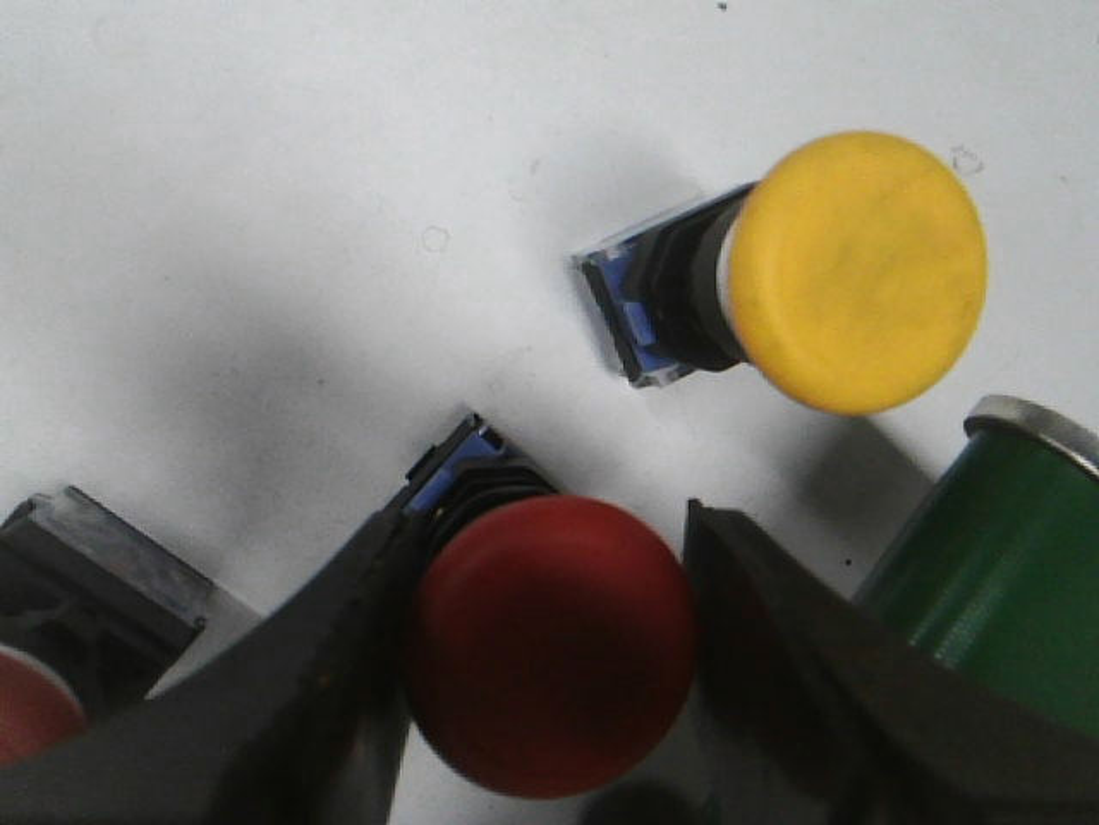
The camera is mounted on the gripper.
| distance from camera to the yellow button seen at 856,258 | 11.2 cm |
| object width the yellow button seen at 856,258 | 3.7 cm |
